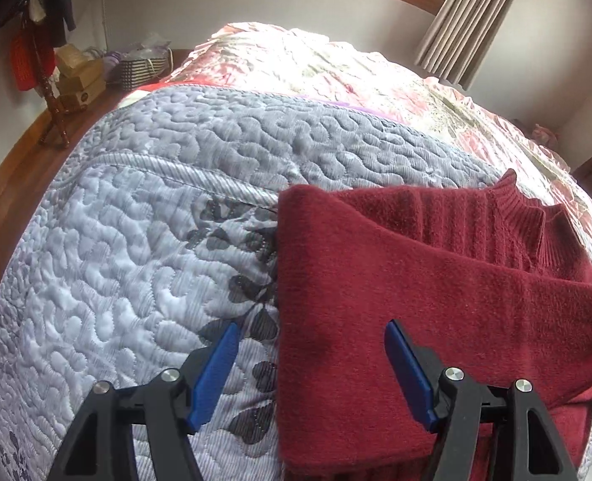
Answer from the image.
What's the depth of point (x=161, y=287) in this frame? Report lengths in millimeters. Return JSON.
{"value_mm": 164}

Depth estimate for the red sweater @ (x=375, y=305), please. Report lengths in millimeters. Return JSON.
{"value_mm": 137}

